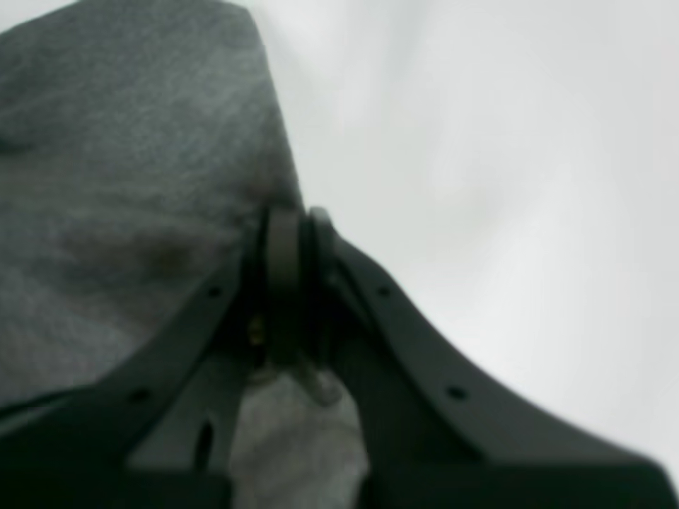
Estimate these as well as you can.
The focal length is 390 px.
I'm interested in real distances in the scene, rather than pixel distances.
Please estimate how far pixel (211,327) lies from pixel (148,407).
20 millimeters
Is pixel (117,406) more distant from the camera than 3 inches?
No
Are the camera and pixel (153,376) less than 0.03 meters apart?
No
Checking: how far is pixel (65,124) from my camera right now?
131 millimeters
